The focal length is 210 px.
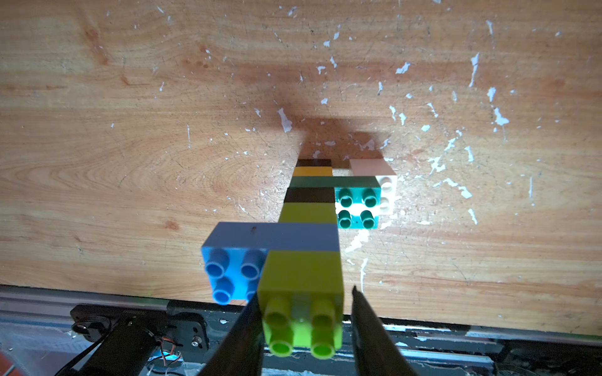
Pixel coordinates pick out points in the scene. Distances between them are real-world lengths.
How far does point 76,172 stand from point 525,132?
0.427 metres

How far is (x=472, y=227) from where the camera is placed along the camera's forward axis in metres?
0.212

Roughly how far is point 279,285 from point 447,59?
0.188m

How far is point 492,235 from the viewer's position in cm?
21.3

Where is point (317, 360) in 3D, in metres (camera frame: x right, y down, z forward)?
(0.020, 0.251, 0.315)

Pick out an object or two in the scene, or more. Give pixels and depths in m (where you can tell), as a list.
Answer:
- blue brick [234,270]: 0.089 m
- white leg [386,192]

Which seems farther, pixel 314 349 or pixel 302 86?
pixel 302 86

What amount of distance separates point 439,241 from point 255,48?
0.245 m

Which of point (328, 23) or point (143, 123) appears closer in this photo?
point (328, 23)

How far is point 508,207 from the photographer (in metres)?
0.200

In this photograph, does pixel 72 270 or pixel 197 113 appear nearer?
pixel 197 113

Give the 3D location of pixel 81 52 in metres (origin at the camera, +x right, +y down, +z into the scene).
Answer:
(-0.188, -0.102, 0.177)

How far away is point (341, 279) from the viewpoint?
2.86 inches

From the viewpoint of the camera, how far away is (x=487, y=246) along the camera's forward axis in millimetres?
219

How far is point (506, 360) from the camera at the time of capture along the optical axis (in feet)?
0.916

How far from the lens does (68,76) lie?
7.29 inches

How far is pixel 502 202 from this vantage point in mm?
199

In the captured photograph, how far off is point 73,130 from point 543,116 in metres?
0.419
